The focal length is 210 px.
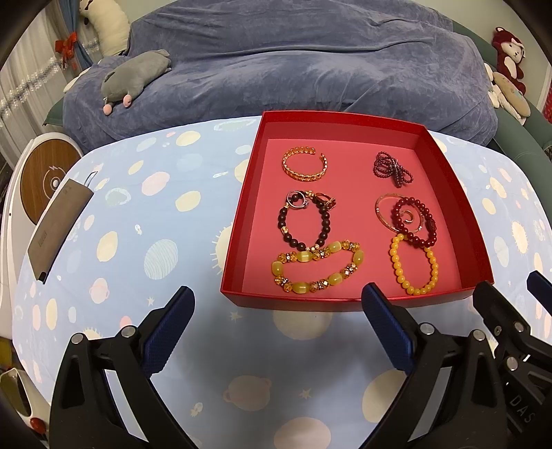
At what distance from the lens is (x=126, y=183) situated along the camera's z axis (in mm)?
281

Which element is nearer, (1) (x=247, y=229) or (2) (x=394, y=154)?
(1) (x=247, y=229)

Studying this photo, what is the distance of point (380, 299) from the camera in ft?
0.284

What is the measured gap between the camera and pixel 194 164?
0.284 metres

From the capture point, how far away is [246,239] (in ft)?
0.643

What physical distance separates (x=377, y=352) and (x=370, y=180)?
0.639 ft

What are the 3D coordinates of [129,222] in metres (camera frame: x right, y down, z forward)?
(-0.198, -0.002, 0.237)

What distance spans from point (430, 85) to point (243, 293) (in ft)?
3.301

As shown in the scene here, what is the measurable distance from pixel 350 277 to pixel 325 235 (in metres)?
0.047

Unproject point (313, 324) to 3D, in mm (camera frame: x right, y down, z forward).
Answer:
(31, 84, 163)

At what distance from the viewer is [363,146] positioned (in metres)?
0.277

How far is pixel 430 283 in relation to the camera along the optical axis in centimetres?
16.3

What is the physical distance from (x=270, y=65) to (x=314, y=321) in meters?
0.827

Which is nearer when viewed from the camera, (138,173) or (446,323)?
(446,323)

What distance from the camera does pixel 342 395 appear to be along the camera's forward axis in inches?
4.98

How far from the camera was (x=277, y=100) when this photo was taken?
651mm

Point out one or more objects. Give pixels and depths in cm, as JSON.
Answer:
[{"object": "planet-print blue tablecloth", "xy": [145, 220], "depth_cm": 23.6}]
